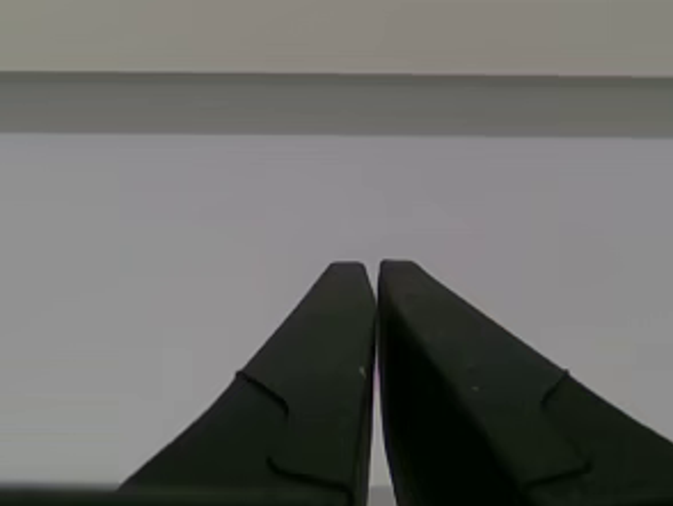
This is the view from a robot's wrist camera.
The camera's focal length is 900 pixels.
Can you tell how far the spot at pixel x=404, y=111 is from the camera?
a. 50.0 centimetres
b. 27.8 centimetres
a
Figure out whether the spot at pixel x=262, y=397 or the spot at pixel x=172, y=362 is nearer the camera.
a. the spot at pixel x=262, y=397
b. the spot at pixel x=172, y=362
a
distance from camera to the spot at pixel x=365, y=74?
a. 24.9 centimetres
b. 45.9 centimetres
b
